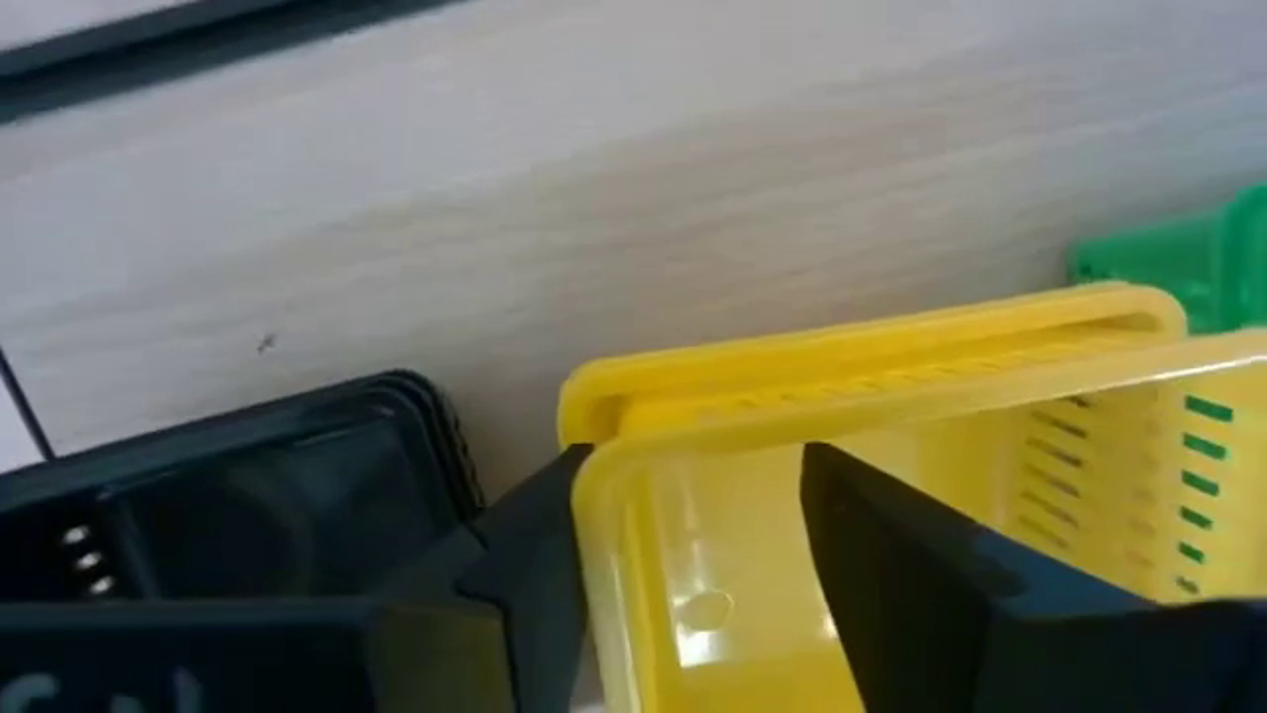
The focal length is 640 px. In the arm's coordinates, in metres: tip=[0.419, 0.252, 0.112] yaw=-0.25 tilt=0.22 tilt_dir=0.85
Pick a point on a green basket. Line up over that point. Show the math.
Green basket: pixel (1176, 264)
Where the gripper would land: (648, 385)
Gap right in the image ≈ 0.140 m
Gap up in the image ≈ 0.035 m
Image right, in the arm's axes = (cos(yaw), sin(yaw)) = (cos(-0.25), sin(-0.25)) = (0.969, -0.247)
Image up, in the arm's axes = (-sin(yaw), cos(yaw)) = (0.247, 0.969)
Move = gap right × image right + gap up × image up = 0.140 × (0.969, -0.247) + 0.035 × (0.247, 0.969) = (0.144, -0.001) m
New position = tip + move = (0.419, 0.252) + (0.144, -0.001) = (0.563, 0.251) m
Distance to move = √(0.144² + (-0.001)²) = 0.144 m
Already lined up (within 0.02 m)? 0.144 ≥ 0.02, so no
